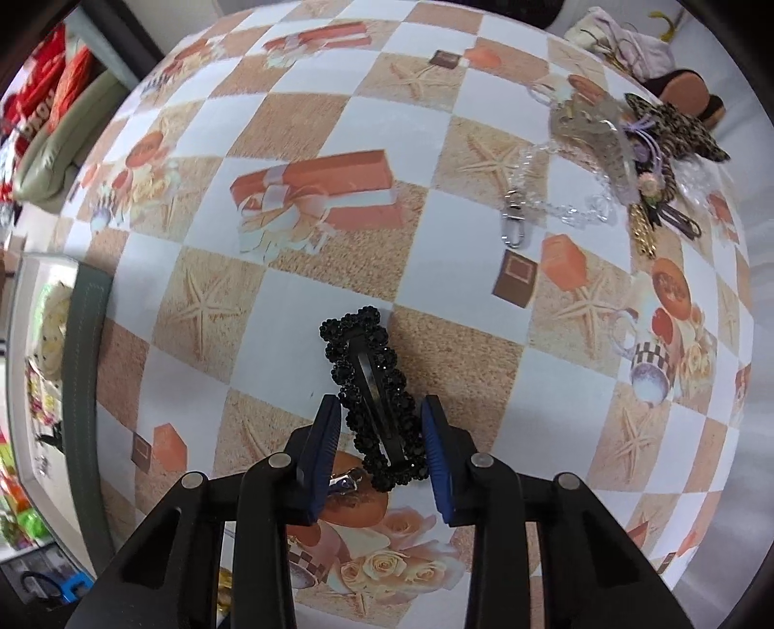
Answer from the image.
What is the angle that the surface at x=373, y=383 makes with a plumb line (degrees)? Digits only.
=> 82
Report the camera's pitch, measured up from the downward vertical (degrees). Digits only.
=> 8
